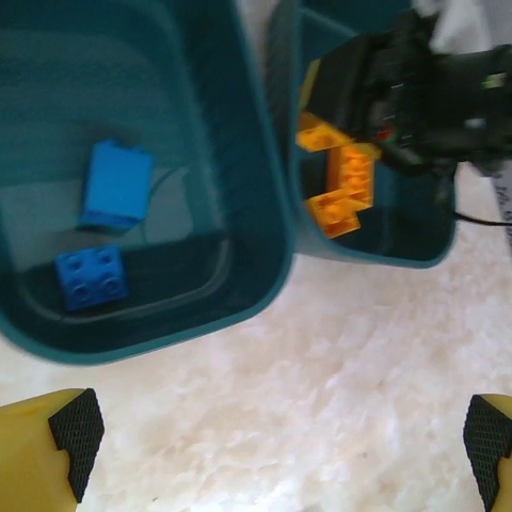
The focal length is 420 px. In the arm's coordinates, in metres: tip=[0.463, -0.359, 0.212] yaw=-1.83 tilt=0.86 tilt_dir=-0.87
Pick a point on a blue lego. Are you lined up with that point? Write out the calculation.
Blue lego: at (91, 277)
Going straight down, the gripper lands at: (105, 372)
Offset right in the image ≈ -0.017 m
Offset up in the image ≈ 0.052 m
Image right, in the arm's axes = (cos(yaw), sin(yaw)) = (cos(-1.83), sin(-1.83)) = (-0.256, -0.967)
Image up, in the arm's axes = (-sin(yaw), cos(yaw)) = (0.967, -0.256)
Move = offset right × image right + offset up × image up = -0.017 × (-0.256, -0.967) + 0.052 × (0.967, -0.256) = (0.055, 0.003) m
Target = tip + move = (0.463, -0.359) + (0.055, 0.003) = (0.518, -0.356) m
Distance to move = √(0.055² + 0.003²) = 0.055 m
Lined up (within 0.02 m)? 0.055 ≥ 0.02, so no
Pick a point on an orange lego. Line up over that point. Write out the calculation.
Orange lego: at (333, 212)
Going straight down, the gripper lands at: (105, 372)
Offset right in the image ≈ 0.137 m
Offset up in the image ≈ 0.113 m
Image right, in the arm's axes = (cos(yaw), sin(yaw)) = (cos(-1.83), sin(-1.83)) = (-0.256, -0.967)
Image up, in the arm's axes = (-sin(yaw), cos(yaw)) = (0.967, -0.256)
Move = offset right × image right + offset up × image up = 0.137 × (-0.256, -0.967) + 0.113 × (0.967, -0.256) = (0.074, -0.161) m
Target = tip + move = (0.463, -0.359) + (0.074, -0.161) = (0.537, -0.520) m
Distance to move = √(0.074² + (-0.161)²) = 0.177 m
Lined up already (within 0.02 m)? 0.177 ≥ 0.02, so no
